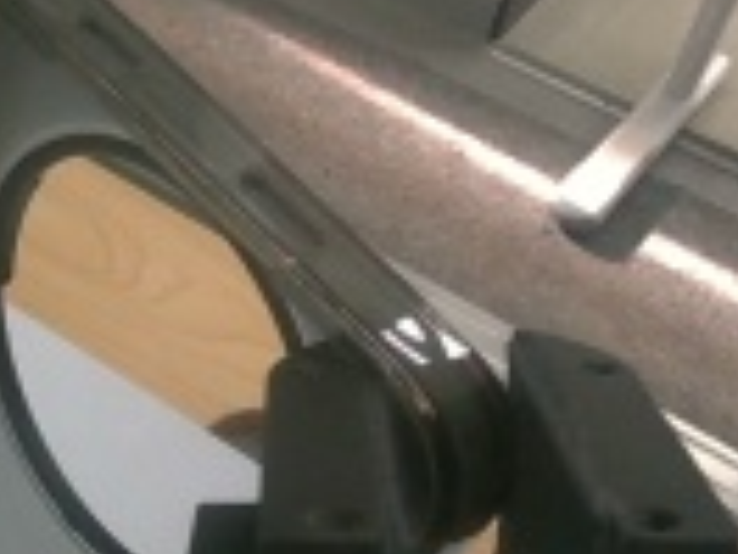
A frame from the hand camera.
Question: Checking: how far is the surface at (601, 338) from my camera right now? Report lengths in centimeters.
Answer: about 145 cm

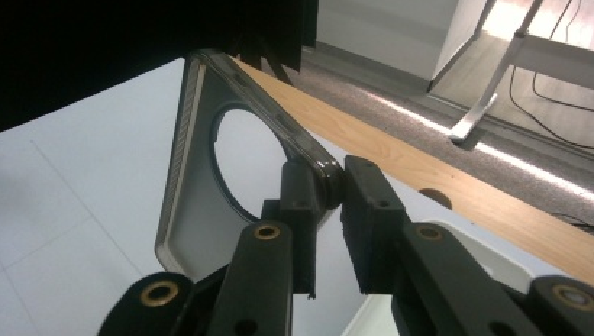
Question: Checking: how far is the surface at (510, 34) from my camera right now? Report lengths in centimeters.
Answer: about 229 cm

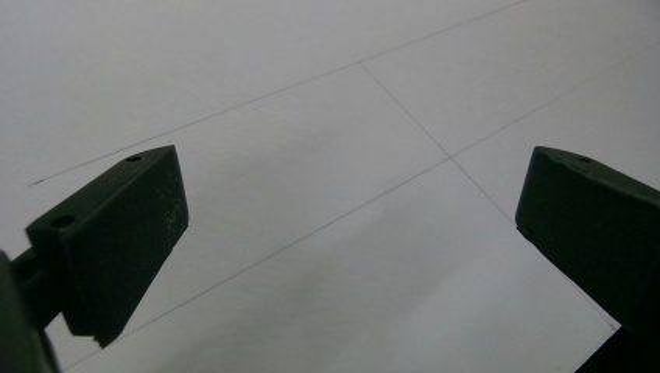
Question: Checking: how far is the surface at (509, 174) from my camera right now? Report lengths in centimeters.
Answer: about 19 cm

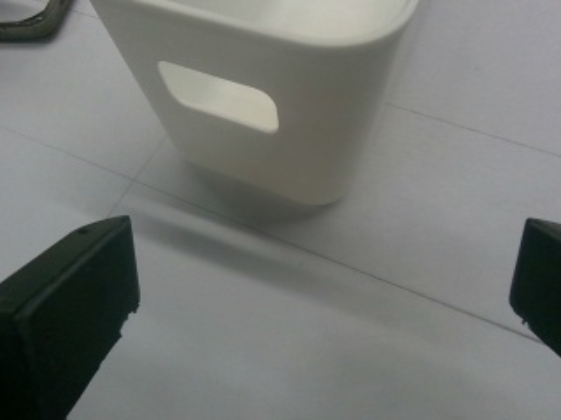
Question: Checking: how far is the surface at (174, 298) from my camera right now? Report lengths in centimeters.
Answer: about 16 cm

